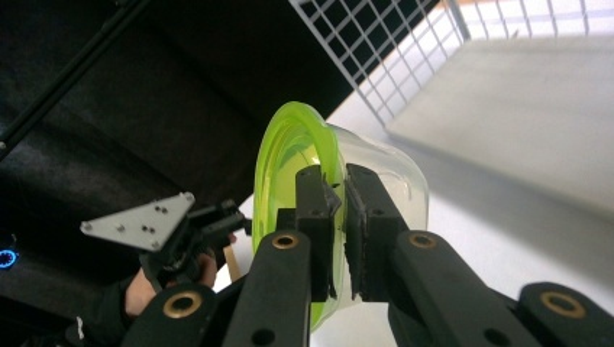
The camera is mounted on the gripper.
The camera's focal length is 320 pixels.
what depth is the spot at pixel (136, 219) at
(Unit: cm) 28.4cm
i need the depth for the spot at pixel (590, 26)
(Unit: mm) 288mm
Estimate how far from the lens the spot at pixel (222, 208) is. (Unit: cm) 36.2cm
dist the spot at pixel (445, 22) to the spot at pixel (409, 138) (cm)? 23.5cm
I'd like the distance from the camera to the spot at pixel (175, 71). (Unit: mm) 1091mm
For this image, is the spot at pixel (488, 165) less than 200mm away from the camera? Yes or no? no
